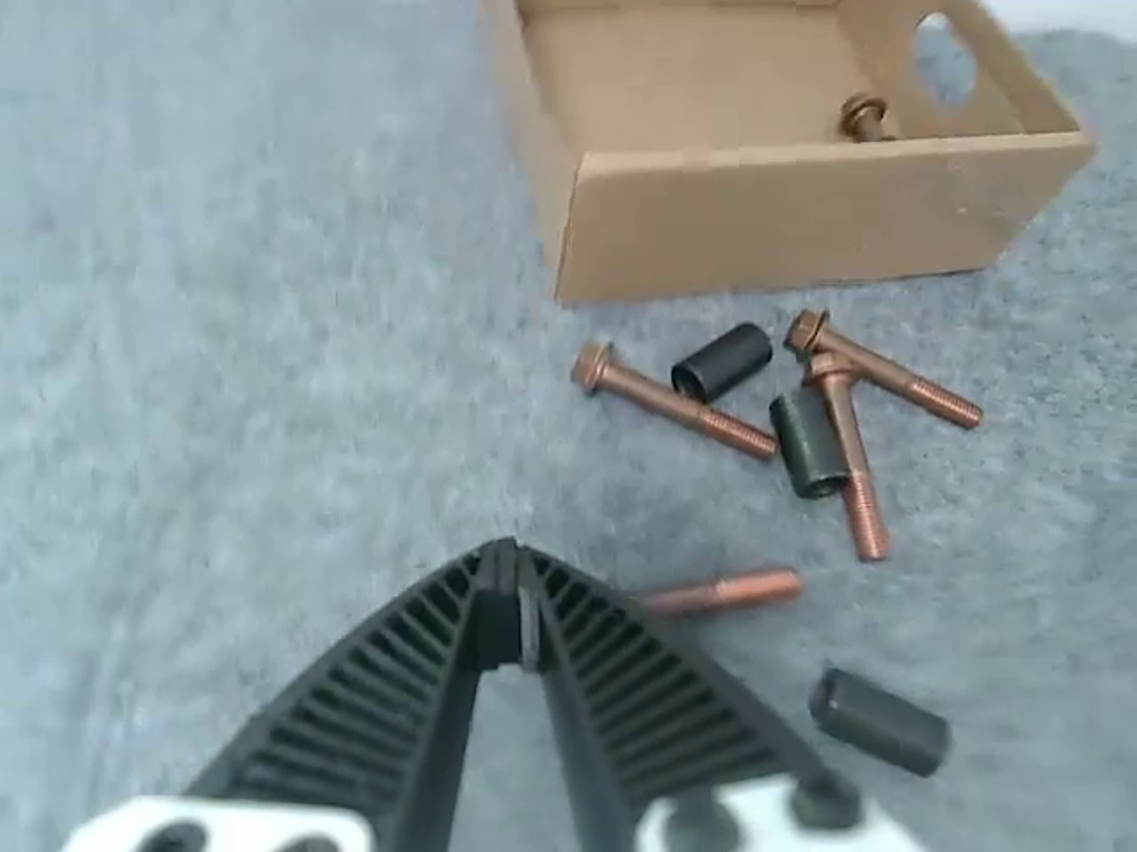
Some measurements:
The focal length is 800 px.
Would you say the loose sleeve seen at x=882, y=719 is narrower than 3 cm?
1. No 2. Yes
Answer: 2.
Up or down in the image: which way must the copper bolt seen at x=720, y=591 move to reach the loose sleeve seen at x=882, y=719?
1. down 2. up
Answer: 1.
